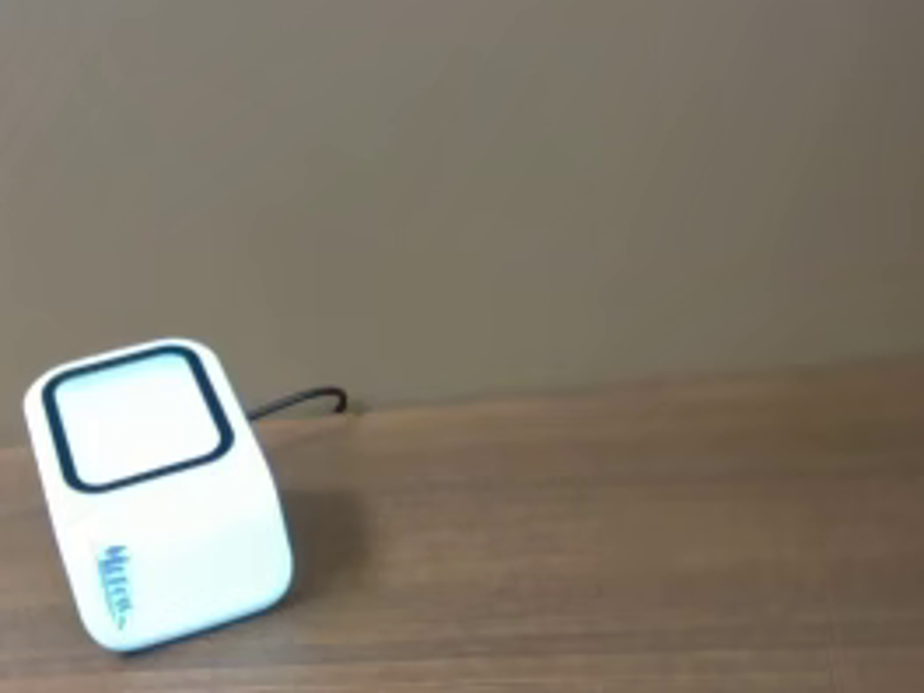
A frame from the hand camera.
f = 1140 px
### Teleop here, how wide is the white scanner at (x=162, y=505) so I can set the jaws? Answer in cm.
8.9 cm

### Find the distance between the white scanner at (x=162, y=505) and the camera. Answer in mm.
452 mm

